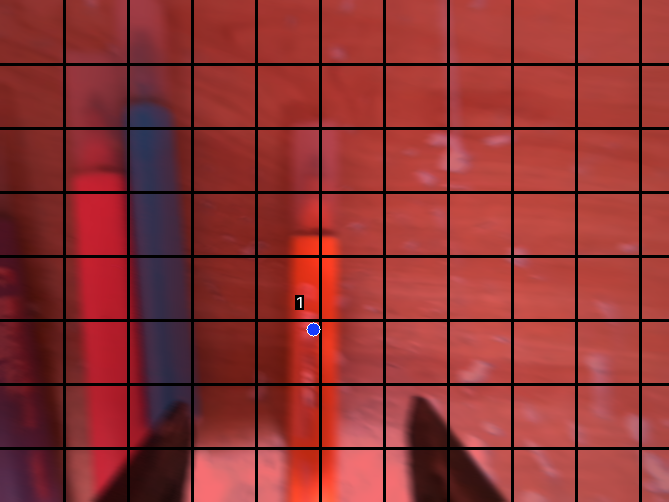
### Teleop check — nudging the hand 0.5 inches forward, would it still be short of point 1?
yes

